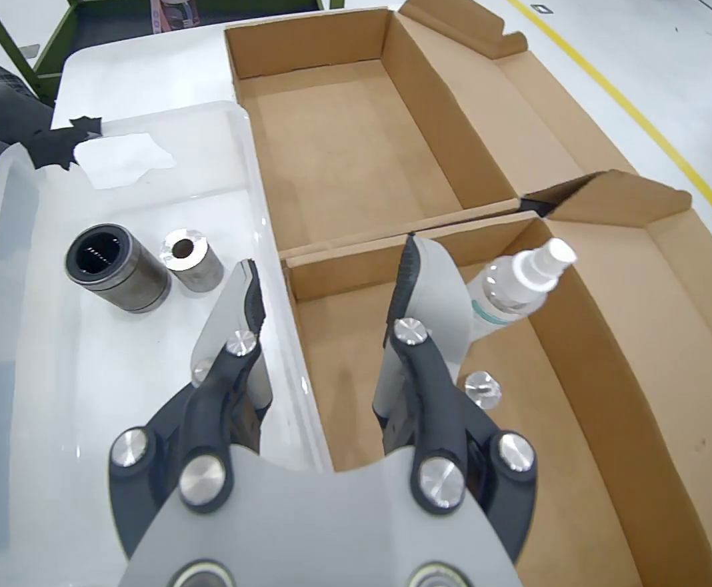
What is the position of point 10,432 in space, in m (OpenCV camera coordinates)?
(-0.277, 0.114, 0.230)

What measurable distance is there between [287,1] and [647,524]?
1148 millimetres

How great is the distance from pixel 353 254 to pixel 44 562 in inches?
12.45

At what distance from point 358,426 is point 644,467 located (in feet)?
0.66

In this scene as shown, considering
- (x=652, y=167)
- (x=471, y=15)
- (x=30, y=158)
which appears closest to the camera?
(x=30, y=158)

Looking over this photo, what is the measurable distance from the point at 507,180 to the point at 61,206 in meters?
0.41

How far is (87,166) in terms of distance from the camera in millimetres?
246

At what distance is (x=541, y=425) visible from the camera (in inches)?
10.62

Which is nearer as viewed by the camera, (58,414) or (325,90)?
(58,414)

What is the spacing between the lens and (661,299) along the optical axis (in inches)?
11.43

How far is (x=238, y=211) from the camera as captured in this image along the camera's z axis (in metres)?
0.32

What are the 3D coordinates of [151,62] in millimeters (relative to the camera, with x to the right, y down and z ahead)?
(-293, -328, 391)

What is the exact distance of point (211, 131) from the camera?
0.26 m

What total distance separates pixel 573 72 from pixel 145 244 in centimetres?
206.4

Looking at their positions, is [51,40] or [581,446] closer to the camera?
[581,446]

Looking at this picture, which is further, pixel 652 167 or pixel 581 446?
pixel 652 167

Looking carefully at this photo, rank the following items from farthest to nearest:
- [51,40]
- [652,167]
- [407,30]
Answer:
[652,167] → [51,40] → [407,30]

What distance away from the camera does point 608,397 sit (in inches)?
9.51

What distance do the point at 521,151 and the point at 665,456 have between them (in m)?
0.28

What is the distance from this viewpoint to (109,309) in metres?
0.27

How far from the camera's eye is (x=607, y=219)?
0.30 metres

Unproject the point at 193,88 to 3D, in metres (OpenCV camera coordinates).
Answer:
(-0.217, -0.272, 0.378)

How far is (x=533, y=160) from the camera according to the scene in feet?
1.05
